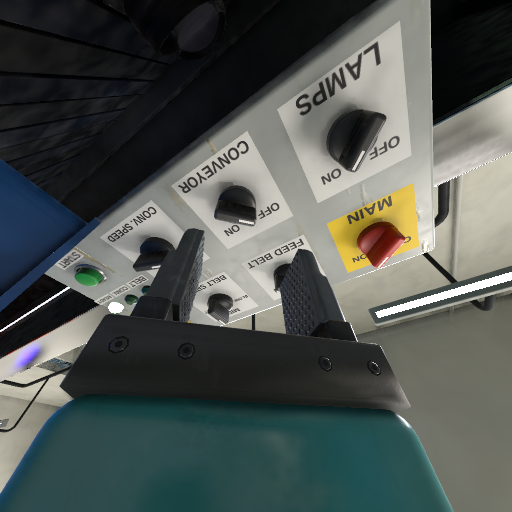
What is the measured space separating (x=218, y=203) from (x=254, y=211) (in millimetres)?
30

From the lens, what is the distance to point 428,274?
1234mm

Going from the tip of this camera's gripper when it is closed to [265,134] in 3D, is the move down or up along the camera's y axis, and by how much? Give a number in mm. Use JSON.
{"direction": "up", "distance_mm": 92}

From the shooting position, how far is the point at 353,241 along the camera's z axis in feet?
0.68

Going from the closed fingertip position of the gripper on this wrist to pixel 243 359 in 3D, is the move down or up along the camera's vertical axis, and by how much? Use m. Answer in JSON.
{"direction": "down", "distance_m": 0.027}

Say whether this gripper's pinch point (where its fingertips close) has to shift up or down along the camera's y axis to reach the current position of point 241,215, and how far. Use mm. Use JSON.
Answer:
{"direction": "up", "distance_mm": 36}

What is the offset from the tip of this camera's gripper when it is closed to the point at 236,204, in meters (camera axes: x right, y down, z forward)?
(-0.010, -0.047, 0.035)

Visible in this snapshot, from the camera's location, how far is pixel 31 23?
153 mm

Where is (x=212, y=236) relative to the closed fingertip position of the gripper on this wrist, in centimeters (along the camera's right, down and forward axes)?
(-3.8, -2.4, 7.1)

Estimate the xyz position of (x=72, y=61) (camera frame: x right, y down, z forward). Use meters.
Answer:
(-0.202, -0.214, 0.219)

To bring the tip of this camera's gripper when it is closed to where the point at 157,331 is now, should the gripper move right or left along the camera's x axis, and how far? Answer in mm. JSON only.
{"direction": "left", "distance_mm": 23}

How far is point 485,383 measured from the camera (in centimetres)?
117.4

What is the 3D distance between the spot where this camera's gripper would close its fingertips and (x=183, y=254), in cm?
4.7

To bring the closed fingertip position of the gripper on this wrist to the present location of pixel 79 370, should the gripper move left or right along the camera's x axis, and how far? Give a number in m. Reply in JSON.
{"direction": "left", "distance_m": 0.036}

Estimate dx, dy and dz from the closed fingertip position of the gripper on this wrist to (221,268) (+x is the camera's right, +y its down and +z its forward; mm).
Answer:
(-34, 11, 100)

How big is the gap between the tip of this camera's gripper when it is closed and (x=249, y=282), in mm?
120

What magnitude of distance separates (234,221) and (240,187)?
30mm

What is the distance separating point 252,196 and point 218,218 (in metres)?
0.04

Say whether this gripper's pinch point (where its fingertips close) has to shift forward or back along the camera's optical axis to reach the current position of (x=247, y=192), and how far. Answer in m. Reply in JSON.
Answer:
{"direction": "forward", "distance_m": 0.033}

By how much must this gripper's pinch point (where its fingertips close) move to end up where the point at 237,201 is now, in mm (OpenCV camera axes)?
(-10, -50, 36)
